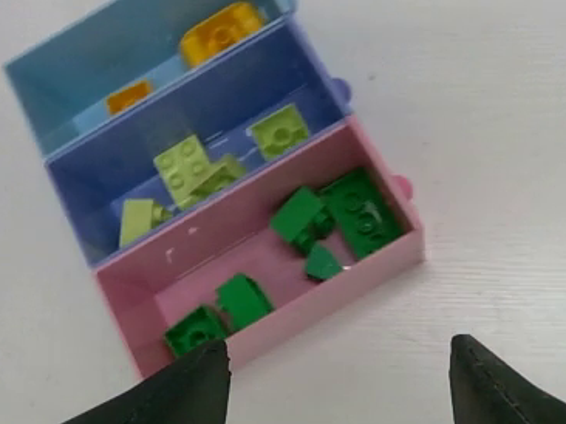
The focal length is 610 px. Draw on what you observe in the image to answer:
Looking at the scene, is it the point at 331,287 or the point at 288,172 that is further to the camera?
the point at 288,172

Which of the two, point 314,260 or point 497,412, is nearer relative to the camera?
point 497,412

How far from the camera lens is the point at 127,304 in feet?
1.182

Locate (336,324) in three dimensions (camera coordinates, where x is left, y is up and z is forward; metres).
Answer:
(-0.033, -0.070, 0.376)

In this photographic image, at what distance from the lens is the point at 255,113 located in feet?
1.392

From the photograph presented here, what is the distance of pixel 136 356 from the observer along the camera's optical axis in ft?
1.079

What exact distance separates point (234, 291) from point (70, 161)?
0.405ft

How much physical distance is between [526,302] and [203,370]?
278 millimetres

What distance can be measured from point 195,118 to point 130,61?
77 millimetres

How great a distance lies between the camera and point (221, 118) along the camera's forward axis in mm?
413

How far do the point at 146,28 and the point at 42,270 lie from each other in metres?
0.177

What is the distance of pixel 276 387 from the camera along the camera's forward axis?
37.3 cm

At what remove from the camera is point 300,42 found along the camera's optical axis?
35.2cm

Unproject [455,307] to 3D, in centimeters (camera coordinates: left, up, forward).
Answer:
(-10.5, -5.8, 36.0)

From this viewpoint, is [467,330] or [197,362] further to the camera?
[467,330]

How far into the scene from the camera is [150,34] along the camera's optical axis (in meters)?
0.431

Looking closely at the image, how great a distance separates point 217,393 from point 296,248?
0.775 ft

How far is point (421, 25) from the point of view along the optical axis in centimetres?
42.2

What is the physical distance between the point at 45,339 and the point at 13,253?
0.068 m

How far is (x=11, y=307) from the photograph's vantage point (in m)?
0.436

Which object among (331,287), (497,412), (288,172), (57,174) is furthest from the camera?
(57,174)

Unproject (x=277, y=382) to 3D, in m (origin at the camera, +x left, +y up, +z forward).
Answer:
(0.003, -0.106, 0.374)

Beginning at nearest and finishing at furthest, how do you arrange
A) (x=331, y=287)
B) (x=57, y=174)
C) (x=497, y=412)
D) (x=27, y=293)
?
(x=497, y=412) → (x=331, y=287) → (x=57, y=174) → (x=27, y=293)
